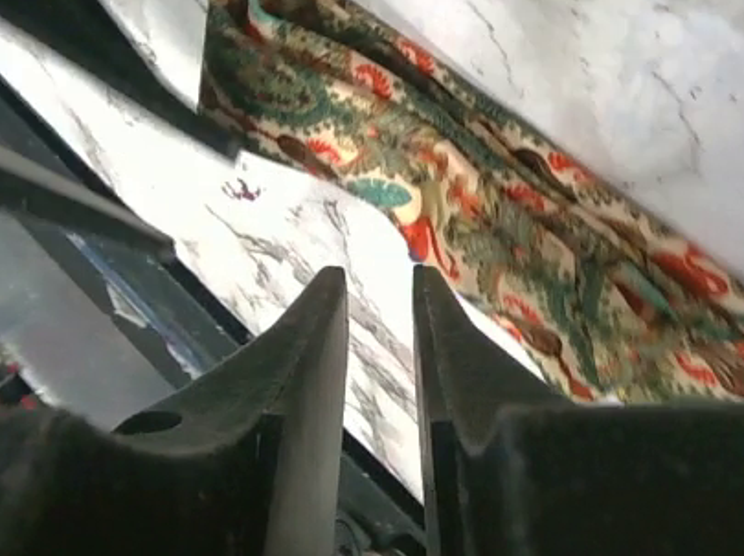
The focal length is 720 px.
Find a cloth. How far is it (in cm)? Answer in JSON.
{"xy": [627, 314], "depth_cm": 15.6}
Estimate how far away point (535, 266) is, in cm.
16.1
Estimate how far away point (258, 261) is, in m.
0.29
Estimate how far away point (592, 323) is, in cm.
15.8
